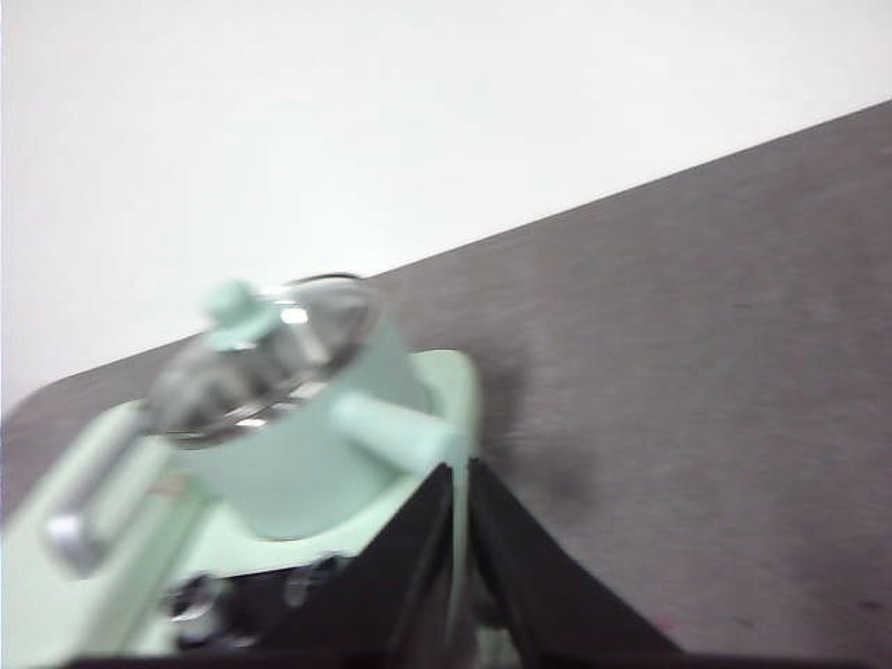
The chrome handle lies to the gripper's left.
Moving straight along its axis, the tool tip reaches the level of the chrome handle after 18.7 cm.
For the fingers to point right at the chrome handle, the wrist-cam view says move down.
